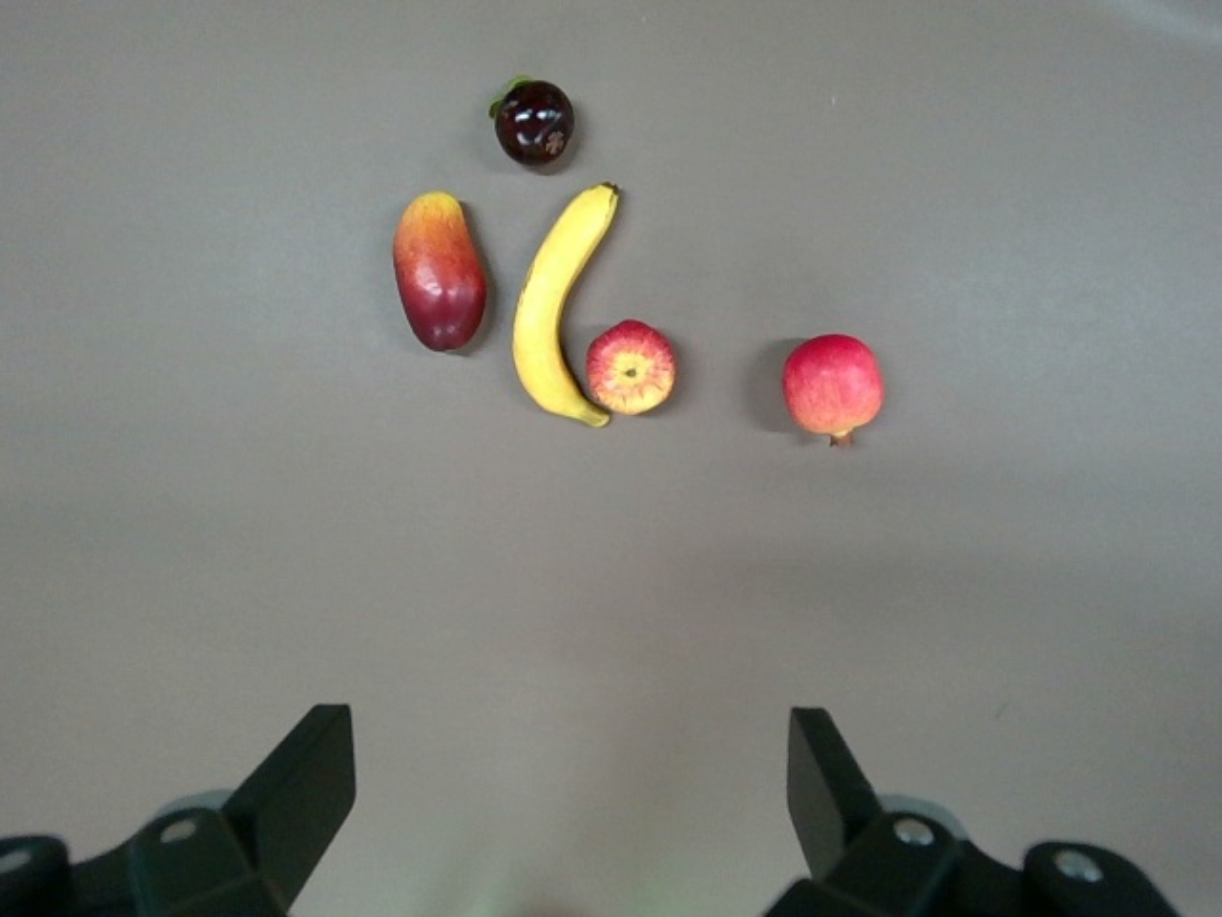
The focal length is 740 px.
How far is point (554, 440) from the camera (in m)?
0.635
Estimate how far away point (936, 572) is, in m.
0.641
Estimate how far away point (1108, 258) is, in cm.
59.4
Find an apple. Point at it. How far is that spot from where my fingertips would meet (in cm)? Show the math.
Where the fingertips would meet: pixel (570, 746), depth ≈ 16.4 cm
Apple: pixel (631, 358), depth ≈ 56.1 cm
Ahead = object depth − fingertip depth = 56.1 − 16.4 = 39.7 cm
Right of the fingertips ≈ 2.1 cm
Down from the fingertips ≈ -14.4 cm
Distance = √(ahead² + right² + down²) = √(39.7² + 2.1² + (-14.4)²) = 42.3 cm
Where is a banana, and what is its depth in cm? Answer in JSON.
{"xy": [579, 230], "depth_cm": 57.0}
